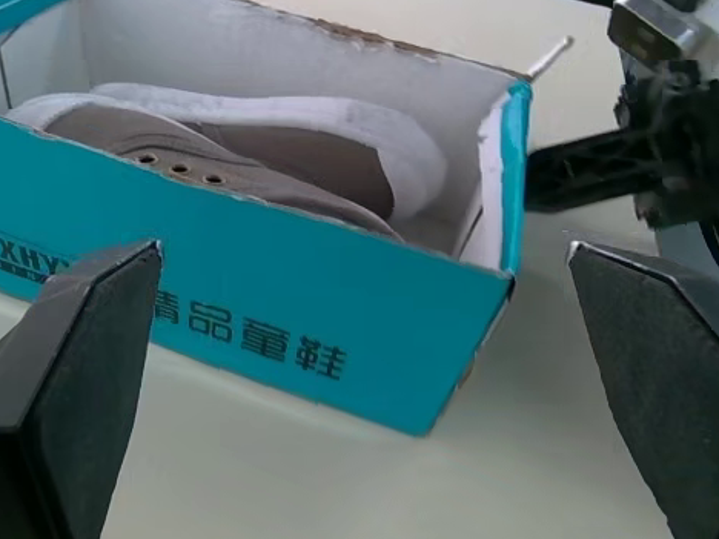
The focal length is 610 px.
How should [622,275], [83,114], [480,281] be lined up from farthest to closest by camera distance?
[83,114] → [480,281] → [622,275]

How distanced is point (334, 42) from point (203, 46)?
6.6 centimetres

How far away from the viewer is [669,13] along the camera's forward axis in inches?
10.03

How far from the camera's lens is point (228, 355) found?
0.743 ft

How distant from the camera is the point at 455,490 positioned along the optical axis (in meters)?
0.22

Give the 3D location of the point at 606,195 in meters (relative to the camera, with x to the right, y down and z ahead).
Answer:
(0.113, -0.034, 0.284)

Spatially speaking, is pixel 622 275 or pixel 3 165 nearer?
pixel 622 275

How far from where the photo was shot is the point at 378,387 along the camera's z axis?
0.22m

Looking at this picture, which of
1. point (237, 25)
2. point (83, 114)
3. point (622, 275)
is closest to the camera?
point (622, 275)

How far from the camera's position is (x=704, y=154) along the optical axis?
0.25 meters

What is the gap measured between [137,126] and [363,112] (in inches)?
3.63

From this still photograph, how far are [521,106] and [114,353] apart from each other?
21.7 cm

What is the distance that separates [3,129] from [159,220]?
5.6 cm

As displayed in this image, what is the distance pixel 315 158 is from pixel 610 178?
0.13 m

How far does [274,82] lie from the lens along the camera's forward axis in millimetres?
291

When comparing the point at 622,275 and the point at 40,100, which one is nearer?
the point at 622,275

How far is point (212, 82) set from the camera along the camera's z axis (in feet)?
0.97

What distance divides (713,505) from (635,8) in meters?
0.25

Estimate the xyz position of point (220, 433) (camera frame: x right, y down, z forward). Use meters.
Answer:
(-0.050, 0.059, 0.216)

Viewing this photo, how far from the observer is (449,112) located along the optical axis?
0.28 meters

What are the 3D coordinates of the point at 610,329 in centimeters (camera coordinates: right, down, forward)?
(3.7, 0.9, 9.3)

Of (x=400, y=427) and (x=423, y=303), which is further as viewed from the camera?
(x=400, y=427)

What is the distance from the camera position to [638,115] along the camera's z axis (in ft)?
0.87
